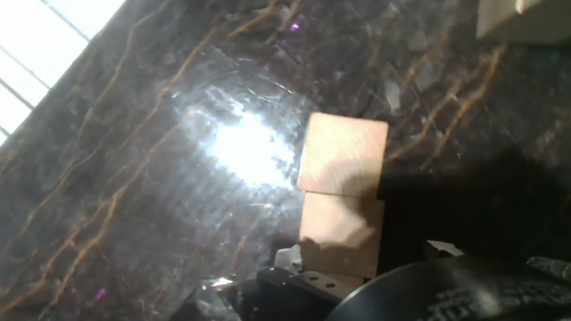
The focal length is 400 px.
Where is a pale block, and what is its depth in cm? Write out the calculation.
Location: (345, 141)
Endpoints: (303, 150), (382, 162)
Span in the image = sqrt((382 - 303)^2 + (162 - 150)^2) = 80 px
Physical span: about 4.8 cm
Distance = focal length * physical span / span in the image = 400 * 4.8 / 80 = 24.0 cm
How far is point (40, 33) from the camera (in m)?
0.302
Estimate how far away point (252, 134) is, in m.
0.297
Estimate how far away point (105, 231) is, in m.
0.295
